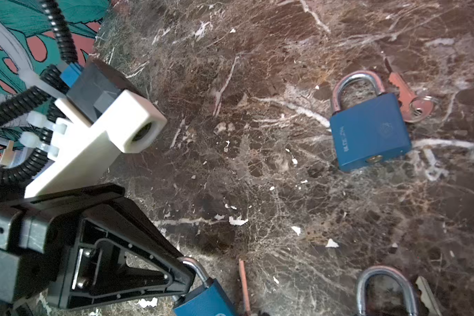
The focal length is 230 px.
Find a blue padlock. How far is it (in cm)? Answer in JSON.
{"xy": [205, 312], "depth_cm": 16.9}
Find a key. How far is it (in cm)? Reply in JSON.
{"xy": [418, 106], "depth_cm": 15.8}
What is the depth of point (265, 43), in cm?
25.2
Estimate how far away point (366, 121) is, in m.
0.160
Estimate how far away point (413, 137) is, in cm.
15.7
